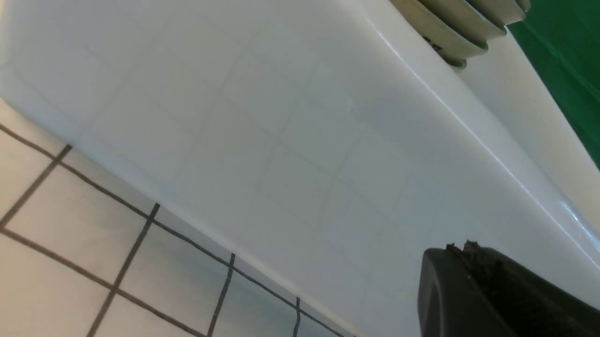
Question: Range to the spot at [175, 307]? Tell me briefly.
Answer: 19.7 cm, roughly.

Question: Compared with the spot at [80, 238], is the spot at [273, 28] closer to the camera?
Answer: yes

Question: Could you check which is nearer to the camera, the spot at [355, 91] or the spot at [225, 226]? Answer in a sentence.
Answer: The spot at [355, 91] is in front.

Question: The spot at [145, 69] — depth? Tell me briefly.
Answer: Close to 14.9 cm.

